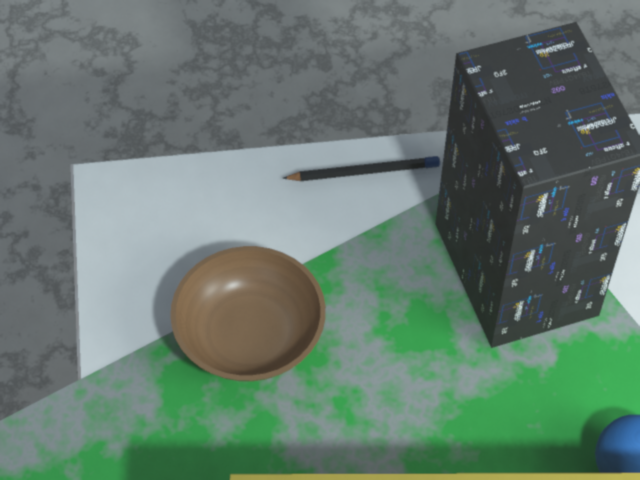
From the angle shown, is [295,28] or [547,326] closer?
[547,326]

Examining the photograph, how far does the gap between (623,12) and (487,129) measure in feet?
3.794

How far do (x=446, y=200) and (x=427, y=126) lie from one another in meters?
0.901

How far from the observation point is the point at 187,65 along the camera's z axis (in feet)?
6.029

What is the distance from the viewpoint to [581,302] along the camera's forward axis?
2.888 feet

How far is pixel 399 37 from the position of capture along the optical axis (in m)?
1.863

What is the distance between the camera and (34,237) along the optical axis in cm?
170.6

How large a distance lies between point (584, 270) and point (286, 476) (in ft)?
0.742

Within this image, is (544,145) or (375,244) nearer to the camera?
(544,145)

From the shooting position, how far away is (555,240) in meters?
0.810

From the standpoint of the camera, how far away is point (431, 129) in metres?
1.788

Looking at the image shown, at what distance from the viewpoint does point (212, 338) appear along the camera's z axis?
2.918 feet

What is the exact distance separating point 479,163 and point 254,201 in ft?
0.593

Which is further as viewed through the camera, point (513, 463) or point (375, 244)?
point (375, 244)

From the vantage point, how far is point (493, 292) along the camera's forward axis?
0.855m

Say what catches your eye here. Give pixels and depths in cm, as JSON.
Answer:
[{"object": "bowl", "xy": [248, 313], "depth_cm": 89.8}]

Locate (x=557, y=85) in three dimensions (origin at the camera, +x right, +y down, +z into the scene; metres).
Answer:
(0.120, -0.078, 0.790)

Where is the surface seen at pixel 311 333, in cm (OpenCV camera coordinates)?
(-0.5, 5.3, 87.8)
